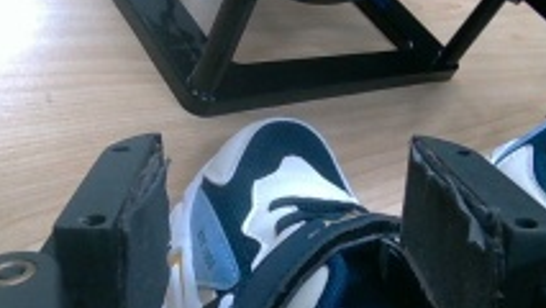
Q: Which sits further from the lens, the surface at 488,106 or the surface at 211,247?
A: The surface at 488,106, I'd say.
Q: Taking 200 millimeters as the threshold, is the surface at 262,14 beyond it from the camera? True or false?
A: True
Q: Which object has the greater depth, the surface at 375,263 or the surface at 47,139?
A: The surface at 47,139, it's more distant.
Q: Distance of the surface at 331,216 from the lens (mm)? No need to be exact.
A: The depth is 183 millimeters.
